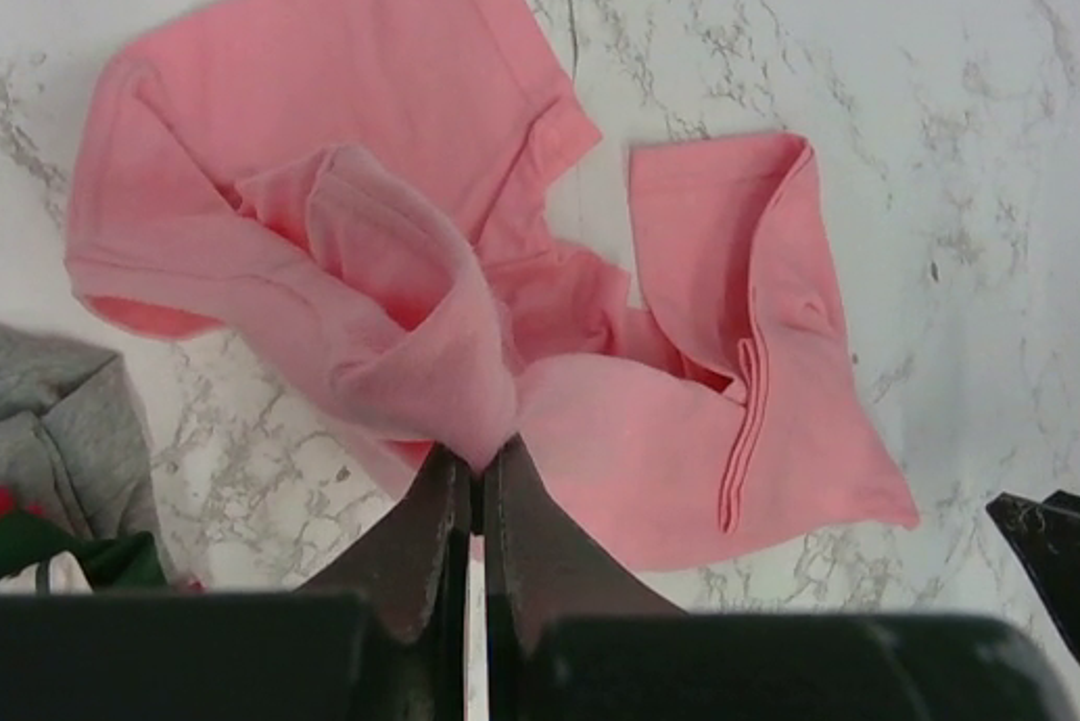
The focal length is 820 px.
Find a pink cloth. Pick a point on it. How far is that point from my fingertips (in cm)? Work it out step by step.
Where the fingertips would meet: at (479, 444), depth ≈ 14.9 cm
Pink cloth: at (742, 370), depth ≈ 40.6 cm
Ahead = object depth − fingertip depth = 40.6 − 14.9 = 25.7 cm
Right of the fingertips ≈ 12.8 cm
Down from the fingertips ≈ -0.4 cm
Straight-line distance = √(ahead² + right² + down²) = √(25.7² + 12.8² + (-0.4)²) = 28.7 cm
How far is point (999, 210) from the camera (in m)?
0.512
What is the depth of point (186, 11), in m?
0.343
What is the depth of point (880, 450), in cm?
43.9
